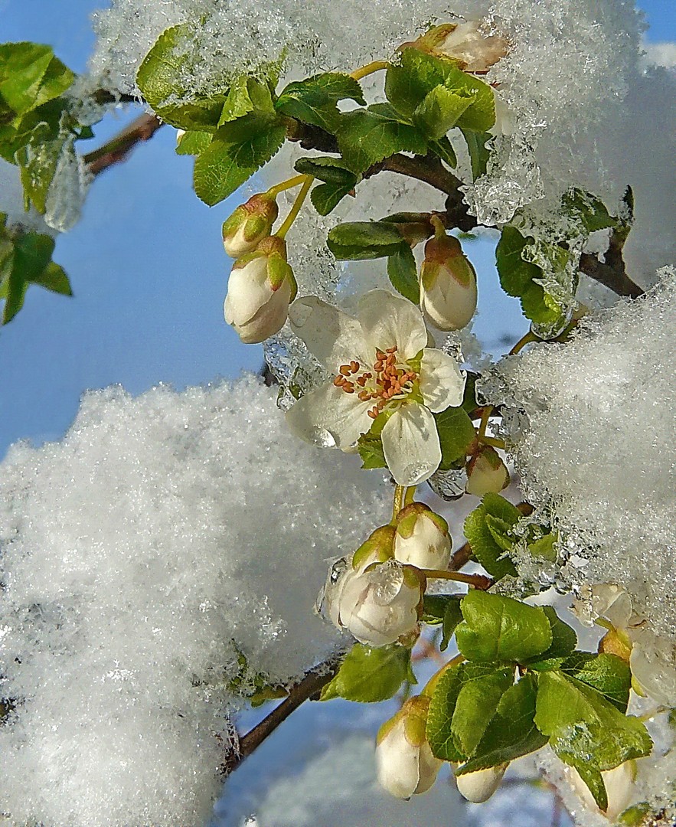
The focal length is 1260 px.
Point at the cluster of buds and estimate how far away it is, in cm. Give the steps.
Pixel: (256, 272)
Edges: (253, 196), (259, 340)
Size in pixels = √((259 - 253)² + (340 - 196)²) = 144 px
Actual size ≈ 1.7 cm
Depth = focal length · actual size / size in pixels = 1260 · 1.7 / 144 = 14.9 cm
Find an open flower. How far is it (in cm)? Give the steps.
Pixel: (376, 381)
Edges: (315, 297), (434, 471)
Size in pixels = √((434 - 315)² + (471 - 297)²) = 211 px
Actual size ≈ 2.6 cm
Depth = focal length · actual size / size in pixels = 1260 · 2.6 / 211 = 15.5 cm
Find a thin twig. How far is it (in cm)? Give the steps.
Pixel: (281, 713)
Edges: (221, 771), (339, 661)
Size in pixels = √((339 - 221)² + (771 - 661)²) = 161 px
Actual size ≈ 2.5 cm
Depth = focal length · actual size / size in pixels = 1260 · 2.5 / 161 = 19.6 cm
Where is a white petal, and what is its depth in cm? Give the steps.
Pixel: (329, 417)
Edges: (286, 416), (370, 420)
Size in pixels = √((370 - 286)² + (420 - 416)²) = 84 px
Actual size ≈ 1.1 cm
Depth = focal length · actual size / size in pixels = 1260 · 1.1 / 84 = 16.5 cm
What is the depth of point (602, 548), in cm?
14.6
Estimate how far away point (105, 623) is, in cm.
19.0
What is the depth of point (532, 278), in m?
0.158
